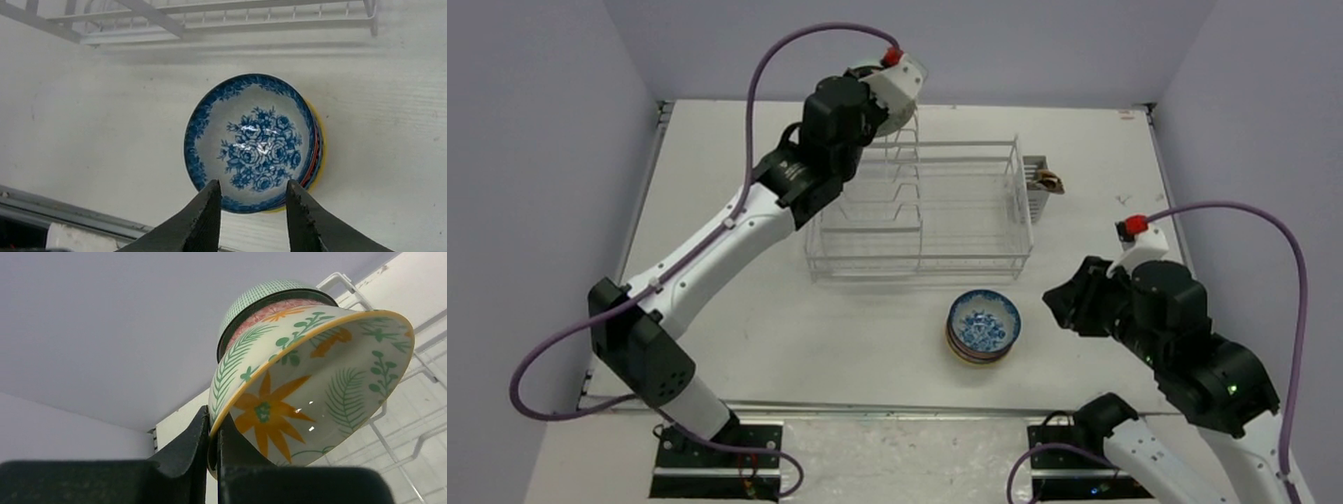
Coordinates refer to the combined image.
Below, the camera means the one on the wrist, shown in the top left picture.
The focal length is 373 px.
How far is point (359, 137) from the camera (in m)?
0.373
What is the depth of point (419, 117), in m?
0.353
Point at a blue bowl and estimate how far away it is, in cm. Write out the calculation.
Pixel: (255, 141)
Edge pixels: (194, 186), (306, 103)
Span in pixels = sqrt((306 - 194)**2 + (186 - 103)**2) = 139 px
Actual span ~ 11.9 cm
Distance from the camera = focal length * actual span / span in pixels = 373 * 11.9 / 139 = 31.9 cm
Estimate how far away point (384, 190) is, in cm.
35.9
